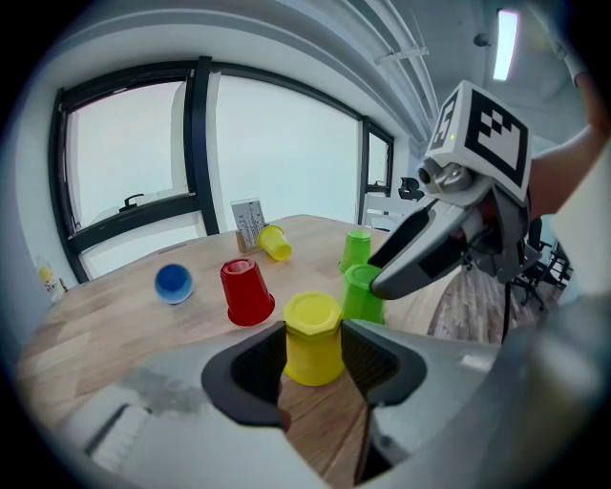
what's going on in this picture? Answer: a gripper is holding a yellow cup over a wooden table with other colorful cups on it, while another gripper reaches in from the right near some big windows.
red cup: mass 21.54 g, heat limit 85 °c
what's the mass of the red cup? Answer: the red cup's mass is 21.54 g.
Determine whether pixel x=205, y=314 is positioned at a distance of less than 95 mm from the camera. Return JSON. Answer: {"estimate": false}
From where this photo was taken, how far away is pixel x=380, y=137 (mm)? Roughly is fine. Return JSON. Answer: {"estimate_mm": 1625}
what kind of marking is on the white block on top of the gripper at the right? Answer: it has a blocky black and white square marker pattern.
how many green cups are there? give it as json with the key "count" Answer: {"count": 2}
